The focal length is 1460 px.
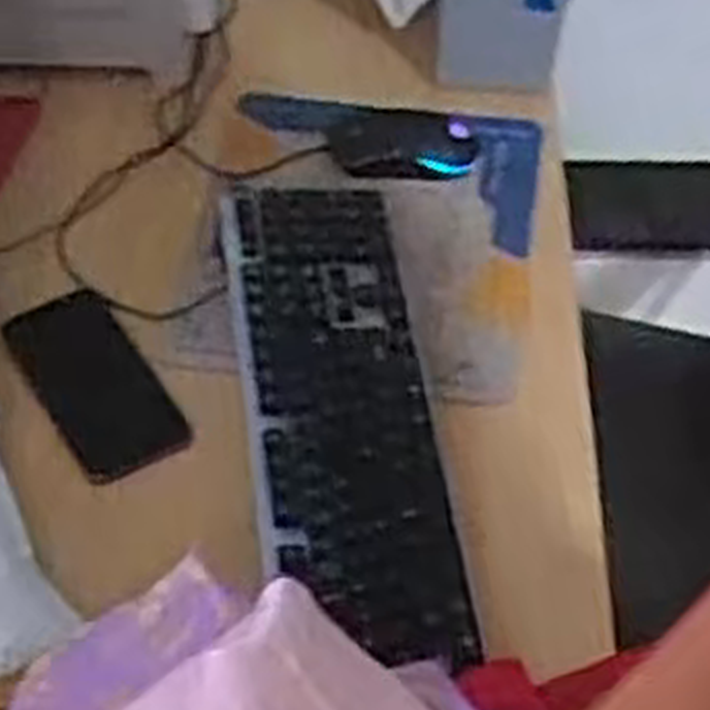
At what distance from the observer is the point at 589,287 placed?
1646 mm

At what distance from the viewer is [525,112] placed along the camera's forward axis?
1230 mm

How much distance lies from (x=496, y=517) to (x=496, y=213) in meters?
0.289

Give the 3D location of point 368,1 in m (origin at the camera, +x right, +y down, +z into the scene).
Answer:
(0.010, -0.299, 1.254)

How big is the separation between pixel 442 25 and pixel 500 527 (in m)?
0.502

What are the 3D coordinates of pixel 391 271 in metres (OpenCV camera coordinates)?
(0.025, -0.059, 1.053)

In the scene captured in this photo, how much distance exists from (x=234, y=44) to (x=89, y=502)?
0.459 metres

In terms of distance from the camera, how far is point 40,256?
1.041 meters

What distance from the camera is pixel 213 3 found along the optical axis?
1.205m

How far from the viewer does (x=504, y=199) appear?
3.702ft

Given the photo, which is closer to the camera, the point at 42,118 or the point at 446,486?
the point at 446,486

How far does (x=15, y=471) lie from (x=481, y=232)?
1.356ft

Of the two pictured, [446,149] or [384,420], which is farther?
[446,149]

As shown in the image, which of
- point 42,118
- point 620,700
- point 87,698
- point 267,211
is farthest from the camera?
point 42,118

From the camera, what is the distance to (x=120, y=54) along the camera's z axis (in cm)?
118.2

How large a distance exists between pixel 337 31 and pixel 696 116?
44.8 centimetres

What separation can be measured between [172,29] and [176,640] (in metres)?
0.625

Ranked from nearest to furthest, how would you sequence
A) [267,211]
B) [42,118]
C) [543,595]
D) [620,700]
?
[620,700] < [543,595] < [267,211] < [42,118]

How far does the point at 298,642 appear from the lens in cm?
61.7

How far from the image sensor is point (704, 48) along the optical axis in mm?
1443

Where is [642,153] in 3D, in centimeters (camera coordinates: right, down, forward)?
(29.5, -20.6, 154.8)

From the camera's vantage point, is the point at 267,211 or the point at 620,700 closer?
the point at 620,700

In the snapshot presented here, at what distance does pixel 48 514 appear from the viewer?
0.905 meters
